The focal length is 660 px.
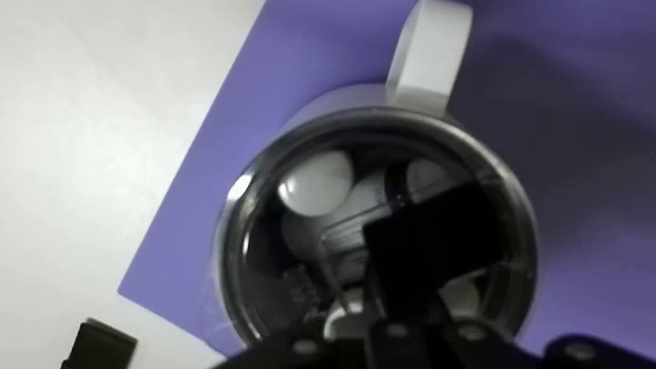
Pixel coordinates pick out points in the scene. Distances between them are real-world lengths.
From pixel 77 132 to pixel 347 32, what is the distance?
11.9 cm

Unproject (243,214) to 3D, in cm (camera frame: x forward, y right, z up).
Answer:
(17.2, -2.2, -0.8)

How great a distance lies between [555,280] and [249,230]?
15.6cm

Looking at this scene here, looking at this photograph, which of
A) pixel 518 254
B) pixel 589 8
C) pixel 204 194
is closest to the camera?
pixel 518 254

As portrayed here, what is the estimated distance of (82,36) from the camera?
26.5 cm

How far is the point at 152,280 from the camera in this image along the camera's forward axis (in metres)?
0.285

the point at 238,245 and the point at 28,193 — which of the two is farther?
the point at 28,193

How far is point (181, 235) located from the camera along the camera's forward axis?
28.0 centimetres

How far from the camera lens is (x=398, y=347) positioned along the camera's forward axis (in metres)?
0.122

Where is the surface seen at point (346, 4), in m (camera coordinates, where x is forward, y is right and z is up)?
(0.257, 0.007, 0.068)

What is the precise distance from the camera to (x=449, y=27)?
0.177m

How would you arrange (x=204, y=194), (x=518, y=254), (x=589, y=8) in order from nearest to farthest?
(x=518, y=254)
(x=589, y=8)
(x=204, y=194)

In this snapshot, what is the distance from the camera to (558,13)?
0.833ft

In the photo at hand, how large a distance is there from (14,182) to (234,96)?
0.105m

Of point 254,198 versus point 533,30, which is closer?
point 254,198

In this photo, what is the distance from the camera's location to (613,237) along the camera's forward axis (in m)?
0.271

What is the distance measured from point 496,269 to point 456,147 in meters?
0.034

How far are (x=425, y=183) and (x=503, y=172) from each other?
0.021 meters

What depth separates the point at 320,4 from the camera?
257mm

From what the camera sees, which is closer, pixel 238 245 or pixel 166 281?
pixel 238 245

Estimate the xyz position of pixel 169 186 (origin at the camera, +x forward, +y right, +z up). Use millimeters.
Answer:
(276, -67, -1)

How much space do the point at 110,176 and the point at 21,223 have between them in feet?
0.160

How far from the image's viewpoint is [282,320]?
187mm
